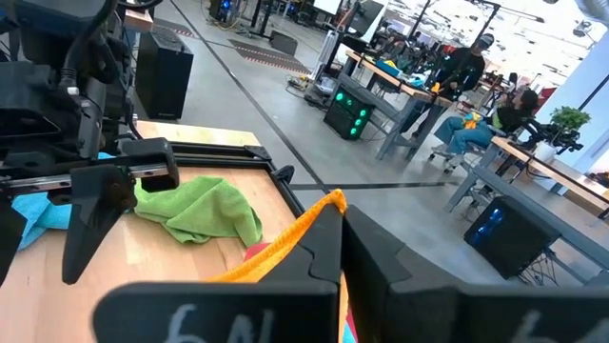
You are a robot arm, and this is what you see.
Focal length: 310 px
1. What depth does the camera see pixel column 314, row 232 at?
Depth: 0.3 feet.
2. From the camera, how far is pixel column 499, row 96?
Maybe 14.3 feet.
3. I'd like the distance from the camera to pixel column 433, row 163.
13.5 feet or so.
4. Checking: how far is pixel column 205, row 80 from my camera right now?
Around 11.6 feet.
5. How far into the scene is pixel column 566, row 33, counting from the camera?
It's 14.5 feet away.
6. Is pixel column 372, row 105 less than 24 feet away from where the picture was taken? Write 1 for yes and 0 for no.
1
